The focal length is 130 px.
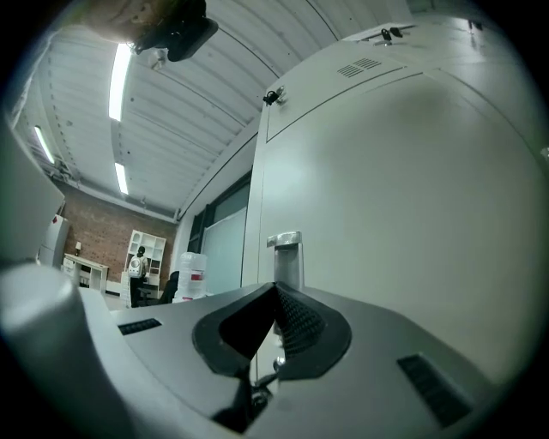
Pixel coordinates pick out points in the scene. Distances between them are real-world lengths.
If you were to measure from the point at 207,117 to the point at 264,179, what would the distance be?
1.894 metres

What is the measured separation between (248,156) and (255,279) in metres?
1.819

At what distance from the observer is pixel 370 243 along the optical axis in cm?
7.1

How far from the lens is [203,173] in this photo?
7.452ft

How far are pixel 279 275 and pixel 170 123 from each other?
230.1cm

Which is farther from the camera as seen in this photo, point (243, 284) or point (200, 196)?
point (200, 196)

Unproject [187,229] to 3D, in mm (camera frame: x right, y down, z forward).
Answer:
(-2364, 281, 3126)

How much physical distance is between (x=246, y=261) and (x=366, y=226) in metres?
0.127

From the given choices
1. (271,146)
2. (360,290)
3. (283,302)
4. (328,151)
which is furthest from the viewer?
(271,146)

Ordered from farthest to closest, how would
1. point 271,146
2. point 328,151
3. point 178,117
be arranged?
1. point 178,117
2. point 271,146
3. point 328,151

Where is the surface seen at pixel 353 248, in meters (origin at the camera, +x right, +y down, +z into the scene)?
(0.052, 0.019, 0.077)

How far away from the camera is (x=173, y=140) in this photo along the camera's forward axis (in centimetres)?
151.0

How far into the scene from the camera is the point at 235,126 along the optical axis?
1477 millimetres

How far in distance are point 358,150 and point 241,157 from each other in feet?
6.058

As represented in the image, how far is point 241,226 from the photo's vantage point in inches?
65.38

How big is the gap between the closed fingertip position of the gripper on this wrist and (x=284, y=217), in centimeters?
6.1

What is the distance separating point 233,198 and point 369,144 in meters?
2.280

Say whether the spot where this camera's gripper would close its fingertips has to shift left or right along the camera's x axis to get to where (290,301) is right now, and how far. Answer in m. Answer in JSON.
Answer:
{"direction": "right", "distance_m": 0.018}

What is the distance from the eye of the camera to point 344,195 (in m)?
0.093

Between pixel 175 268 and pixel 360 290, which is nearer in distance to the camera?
pixel 360 290

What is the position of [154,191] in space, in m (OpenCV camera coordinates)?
(-3.102, -0.709, 2.613)

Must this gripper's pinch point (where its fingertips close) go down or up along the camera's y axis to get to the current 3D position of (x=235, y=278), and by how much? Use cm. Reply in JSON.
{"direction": "down", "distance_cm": 65.1}

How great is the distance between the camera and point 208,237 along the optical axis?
7.649 feet

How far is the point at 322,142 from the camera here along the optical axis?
12.3 centimetres

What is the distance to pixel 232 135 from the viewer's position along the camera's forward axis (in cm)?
160.6

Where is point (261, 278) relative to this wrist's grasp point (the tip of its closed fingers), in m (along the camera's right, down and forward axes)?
(-0.007, 0.008, 0.019)
